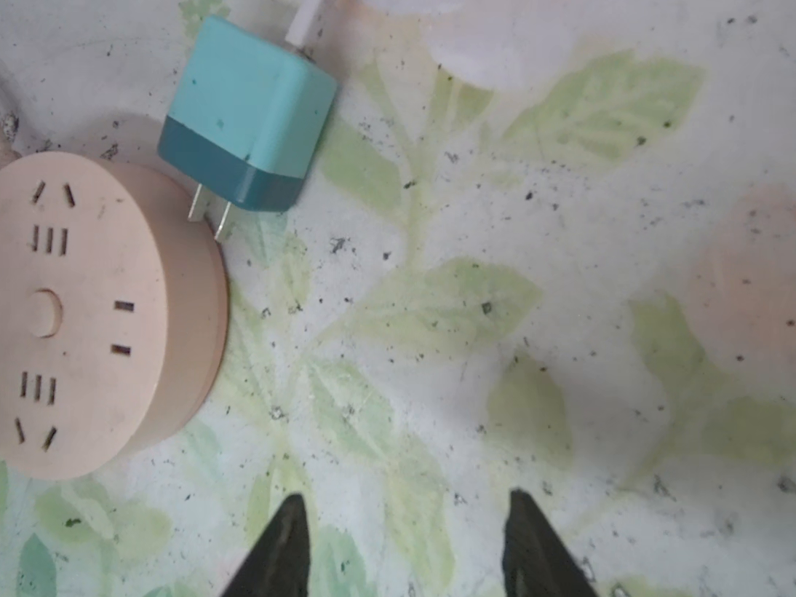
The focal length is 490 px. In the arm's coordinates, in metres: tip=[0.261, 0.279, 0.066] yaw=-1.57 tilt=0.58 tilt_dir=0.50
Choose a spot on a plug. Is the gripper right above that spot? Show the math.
Plug: at (247, 113)
Spot straight below the gripper: (465, 421)
Gap right in the image ~ -0.057 m
Gap up in the image ~ 0.085 m
Image right, in the arm's axes = (cos(yaw), sin(yaw)) = (cos(-1.57), sin(-1.57)) = (0.001, -1.000)
Image up, in the arm's axes = (-sin(yaw), cos(yaw)) = (1.000, 0.001)
Move = gap right * image right + gap up * image up = -0.057 * (0.001, -1.000) + 0.085 * (1.000, 0.001) = (0.085, 0.057) m
Goal = tip + move = (0.261, 0.279) + (0.085, 0.057) = (0.346, 0.336) m
Distance to move = sqrt(0.085**2 + 0.057**2) = 0.102 m
Lined up (within 0.02 m)? 0.102 >= 0.02, so no
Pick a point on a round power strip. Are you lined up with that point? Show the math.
Round power strip: at (82, 301)
Spot straight below the gripper: (465, 421)
Gap right in the image ~ -0.117 m
Gap up in the image ~ 0.033 m
Image right, in the arm's axes = (cos(yaw), sin(yaw)) = (cos(-1.57), sin(-1.57)) = (0.001, -1.000)
Image up, in the arm's axes = (-sin(yaw), cos(yaw)) = (1.000, 0.001)
Move = gap right * image right + gap up * image up = -0.117 * (0.001, -1.000) + 0.033 * (1.000, 0.001) = (0.033, 0.117) m
Goal = tip + move = (0.261, 0.279) + (0.033, 0.117) = (0.294, 0.396) m
Distance to move = sqrt(0.033**2 + 0.117**2) = 0.122 m
Lined up (within 0.02 m)? 0.122 >= 0.02, so no
